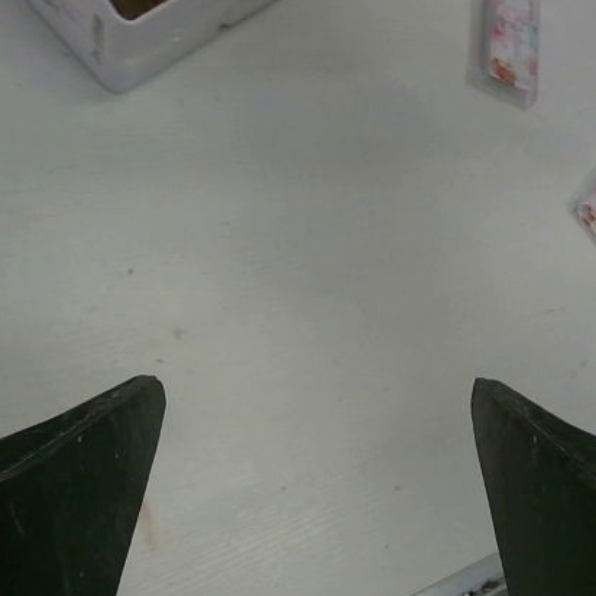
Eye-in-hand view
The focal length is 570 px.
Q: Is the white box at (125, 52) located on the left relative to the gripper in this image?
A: Yes
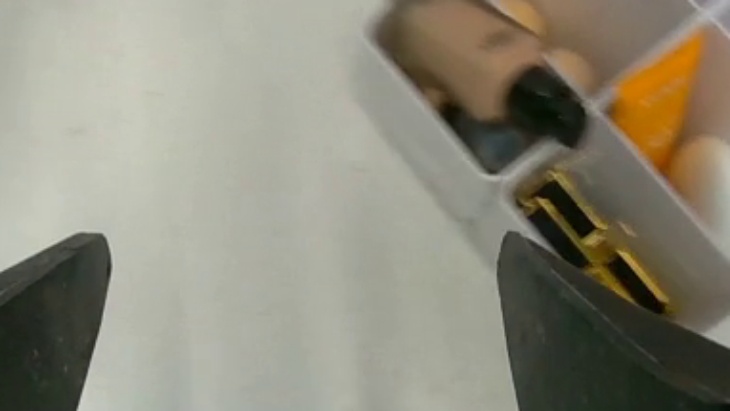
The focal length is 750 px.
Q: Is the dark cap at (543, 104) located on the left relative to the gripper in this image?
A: No
